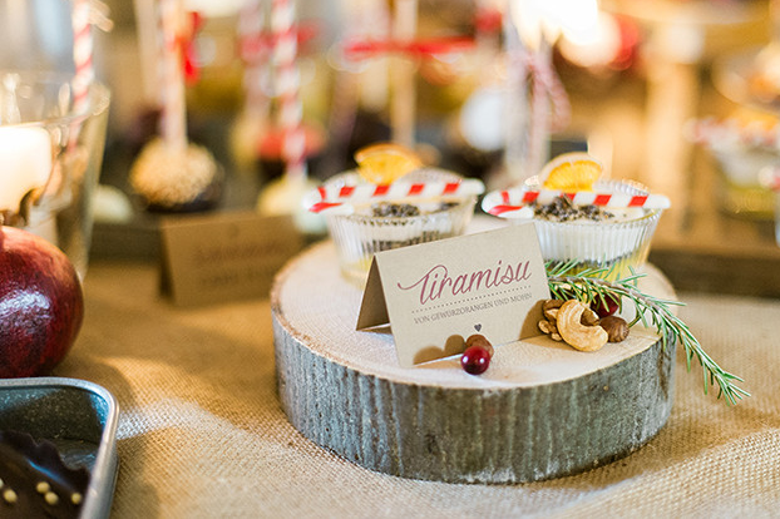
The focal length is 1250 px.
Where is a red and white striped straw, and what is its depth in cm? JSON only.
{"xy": [579, 198], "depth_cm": 64.0}
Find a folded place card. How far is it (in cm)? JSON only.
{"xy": [457, 291], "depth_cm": 59.5}
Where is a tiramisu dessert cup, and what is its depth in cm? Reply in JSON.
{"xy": [585, 214], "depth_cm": 63.5}
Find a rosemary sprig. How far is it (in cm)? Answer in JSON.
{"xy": [646, 314], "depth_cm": 62.5}
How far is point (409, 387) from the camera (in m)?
0.569
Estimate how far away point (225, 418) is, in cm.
63.7
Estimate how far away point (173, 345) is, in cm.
72.0
